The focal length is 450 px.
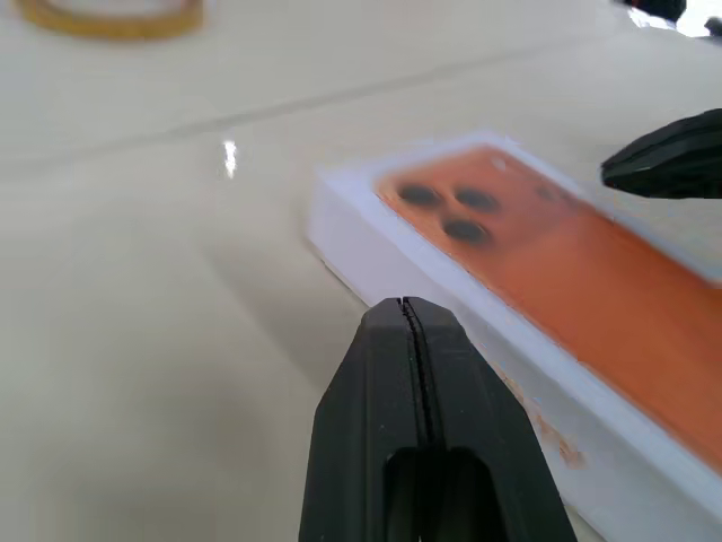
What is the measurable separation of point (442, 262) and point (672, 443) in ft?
0.237

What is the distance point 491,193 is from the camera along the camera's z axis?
16.5cm

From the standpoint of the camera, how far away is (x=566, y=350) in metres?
0.115

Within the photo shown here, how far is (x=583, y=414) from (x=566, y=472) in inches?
0.81

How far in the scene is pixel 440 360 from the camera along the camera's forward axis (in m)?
0.068

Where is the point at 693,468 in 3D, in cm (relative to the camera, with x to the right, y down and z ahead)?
(7.6, 4.5, 10.1)

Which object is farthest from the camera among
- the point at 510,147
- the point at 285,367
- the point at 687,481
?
the point at 510,147

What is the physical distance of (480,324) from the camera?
0.116m

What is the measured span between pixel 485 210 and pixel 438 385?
4.15 inches

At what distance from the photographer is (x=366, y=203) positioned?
147 mm

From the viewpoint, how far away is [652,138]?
18.0cm

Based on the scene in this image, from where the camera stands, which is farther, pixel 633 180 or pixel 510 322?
pixel 633 180

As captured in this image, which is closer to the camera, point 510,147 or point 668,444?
point 668,444

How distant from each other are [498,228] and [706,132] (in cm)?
9.5

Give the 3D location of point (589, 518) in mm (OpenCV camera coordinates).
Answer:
(61, 66, 118)

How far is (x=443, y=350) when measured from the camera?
0.070 m

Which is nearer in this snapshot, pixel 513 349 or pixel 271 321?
pixel 513 349

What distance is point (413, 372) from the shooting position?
67 mm

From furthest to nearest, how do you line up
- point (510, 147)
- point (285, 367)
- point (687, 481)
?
point (510, 147), point (285, 367), point (687, 481)

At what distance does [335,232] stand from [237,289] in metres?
0.041

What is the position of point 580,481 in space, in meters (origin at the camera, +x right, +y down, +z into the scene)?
(0.058, 0.055, 0.116)

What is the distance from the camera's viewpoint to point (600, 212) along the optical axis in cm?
17.4
